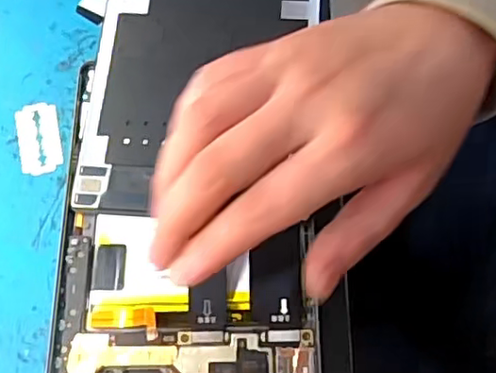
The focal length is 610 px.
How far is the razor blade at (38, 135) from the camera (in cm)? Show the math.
Edge pixels: (33, 103), (44, 175)
Real span ≈ 4.0 cm
Span in pixels = sqrt((44 - 33)^2 + (175 - 103)^2) = 73 px
Distance = focal length * real span / span in pixels = 610 * 4.0 / 73 = 33.4 cm
